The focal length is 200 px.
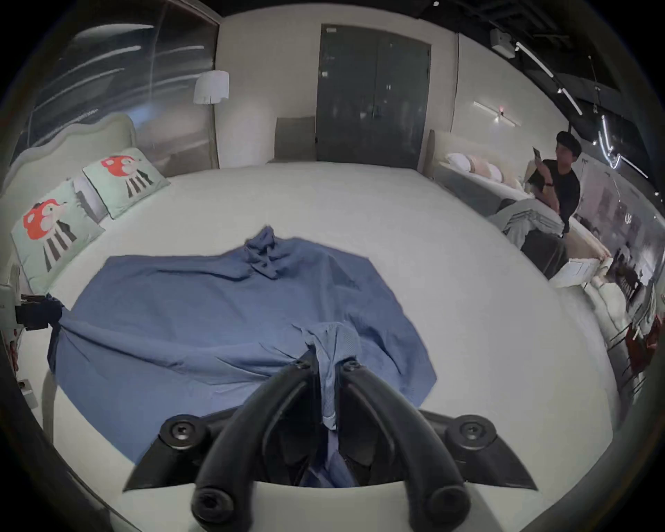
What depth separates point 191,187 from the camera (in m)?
0.682

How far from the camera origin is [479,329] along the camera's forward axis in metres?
0.202

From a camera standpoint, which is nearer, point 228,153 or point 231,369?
point 231,369

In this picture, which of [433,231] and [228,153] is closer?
[433,231]

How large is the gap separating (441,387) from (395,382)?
58 mm

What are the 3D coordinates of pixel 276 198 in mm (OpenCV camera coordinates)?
(-155, -189, 513)

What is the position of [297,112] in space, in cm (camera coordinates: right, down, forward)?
(-43.6, -191.5, 193.3)

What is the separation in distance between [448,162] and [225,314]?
289.4 cm

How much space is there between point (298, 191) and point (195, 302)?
0.458m

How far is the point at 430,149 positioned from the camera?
7.122ft

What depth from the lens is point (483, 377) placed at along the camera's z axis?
0.493ft

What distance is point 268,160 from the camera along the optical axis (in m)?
2.237

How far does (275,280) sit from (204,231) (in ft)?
0.822

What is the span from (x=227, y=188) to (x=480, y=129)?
136.98 inches

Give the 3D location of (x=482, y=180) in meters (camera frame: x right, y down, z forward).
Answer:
(1.524, -0.879, 1.497)

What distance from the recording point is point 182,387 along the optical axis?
0.119 m

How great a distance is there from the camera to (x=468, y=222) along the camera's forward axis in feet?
1.596

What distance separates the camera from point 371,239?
35.8 centimetres

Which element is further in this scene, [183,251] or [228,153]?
[228,153]

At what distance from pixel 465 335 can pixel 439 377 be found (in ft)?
0.243

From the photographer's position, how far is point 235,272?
0.833 feet

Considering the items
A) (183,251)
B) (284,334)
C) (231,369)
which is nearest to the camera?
(231,369)

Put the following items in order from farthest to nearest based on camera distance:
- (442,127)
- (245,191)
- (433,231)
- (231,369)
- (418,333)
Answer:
(442,127)
(245,191)
(433,231)
(418,333)
(231,369)
